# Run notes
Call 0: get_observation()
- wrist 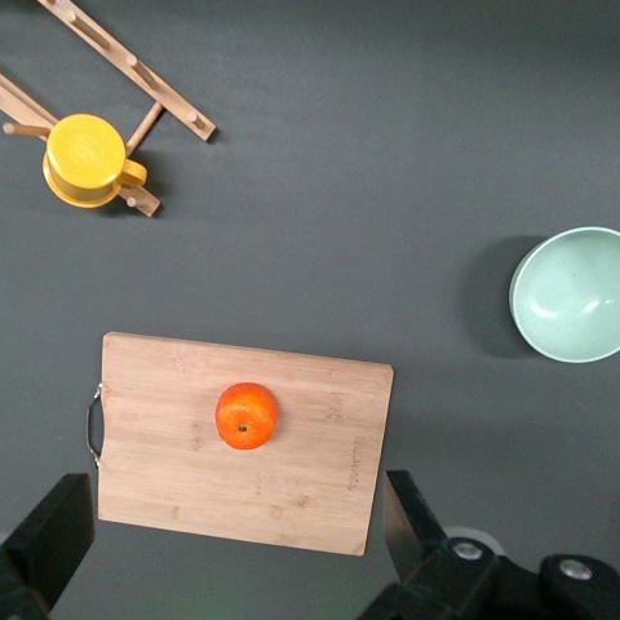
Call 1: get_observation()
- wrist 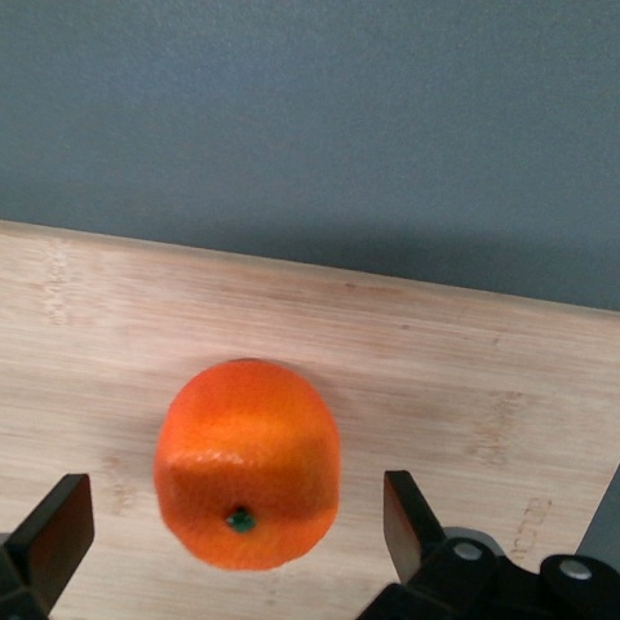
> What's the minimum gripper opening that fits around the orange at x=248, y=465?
Approximately 6.3 cm
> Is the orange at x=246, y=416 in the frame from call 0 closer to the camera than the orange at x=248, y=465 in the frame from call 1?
No
